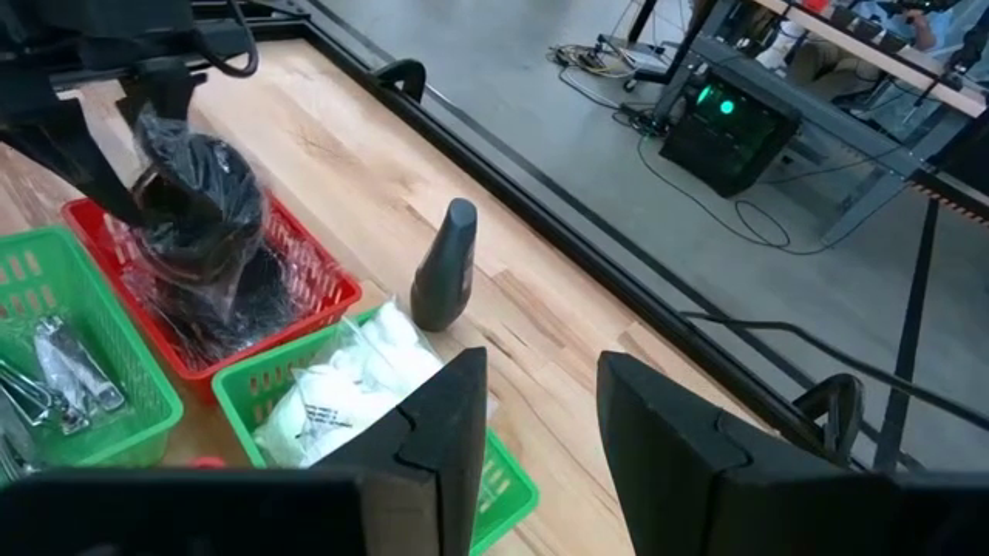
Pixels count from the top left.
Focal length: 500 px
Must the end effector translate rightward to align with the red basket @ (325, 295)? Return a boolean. false
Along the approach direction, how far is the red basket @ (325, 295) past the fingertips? 0.208 metres
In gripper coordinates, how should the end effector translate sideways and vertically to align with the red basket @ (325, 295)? left: 0.121 metres, then down: 0.069 metres
